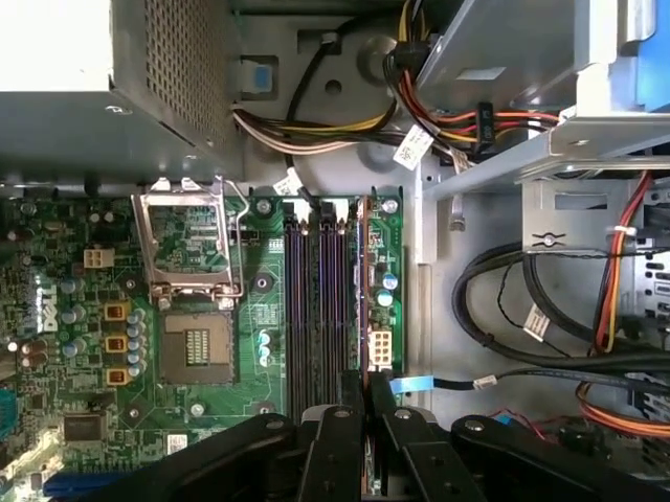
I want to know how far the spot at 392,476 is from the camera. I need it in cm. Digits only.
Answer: 10.2
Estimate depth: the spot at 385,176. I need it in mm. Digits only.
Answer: 249
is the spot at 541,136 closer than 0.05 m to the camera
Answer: No.
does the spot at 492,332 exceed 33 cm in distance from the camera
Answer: No.
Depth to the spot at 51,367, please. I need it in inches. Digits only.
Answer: 9.3
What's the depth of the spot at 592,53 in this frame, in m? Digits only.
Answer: 0.089
